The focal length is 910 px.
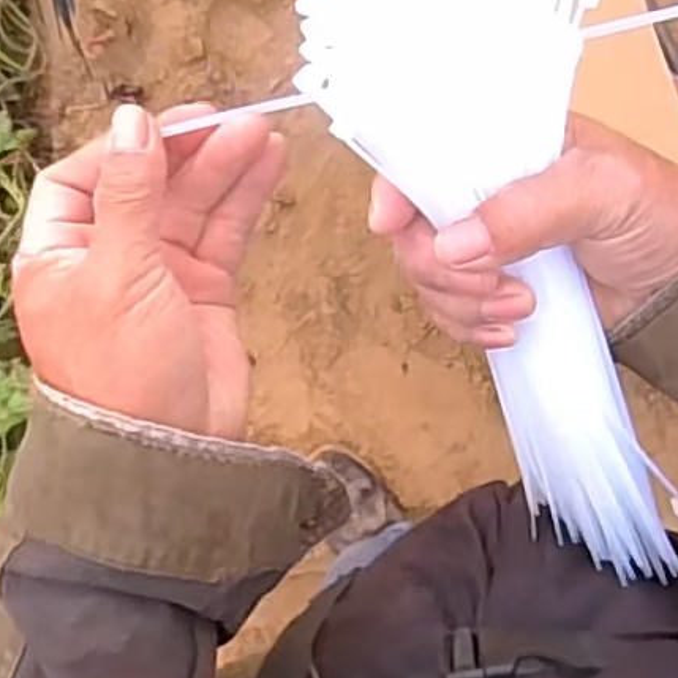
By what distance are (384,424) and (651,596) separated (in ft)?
3.25

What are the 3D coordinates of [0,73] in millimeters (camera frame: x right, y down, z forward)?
(-513, -408, 1404)

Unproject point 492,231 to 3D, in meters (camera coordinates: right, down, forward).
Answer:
(0.050, -0.035, 0.293)

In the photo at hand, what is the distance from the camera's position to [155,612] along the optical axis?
333mm

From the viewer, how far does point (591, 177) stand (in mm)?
291

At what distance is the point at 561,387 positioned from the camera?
1.148 feet

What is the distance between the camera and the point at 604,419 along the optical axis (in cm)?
35.6

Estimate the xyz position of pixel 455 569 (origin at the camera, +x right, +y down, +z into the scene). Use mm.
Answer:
(55, 105, 436)

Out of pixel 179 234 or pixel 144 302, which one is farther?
pixel 179 234

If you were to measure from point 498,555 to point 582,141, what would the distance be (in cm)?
20.5

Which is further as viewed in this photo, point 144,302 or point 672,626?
point 672,626

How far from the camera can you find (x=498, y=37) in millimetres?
278

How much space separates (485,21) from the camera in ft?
0.91

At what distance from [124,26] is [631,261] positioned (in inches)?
50.86

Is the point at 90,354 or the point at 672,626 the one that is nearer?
the point at 90,354

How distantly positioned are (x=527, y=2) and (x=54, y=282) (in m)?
0.18

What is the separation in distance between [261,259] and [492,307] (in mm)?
1097

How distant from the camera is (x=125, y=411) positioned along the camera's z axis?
1.025 feet

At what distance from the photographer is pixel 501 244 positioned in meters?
0.29

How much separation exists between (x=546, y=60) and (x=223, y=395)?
16.8cm

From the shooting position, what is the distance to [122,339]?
312 mm
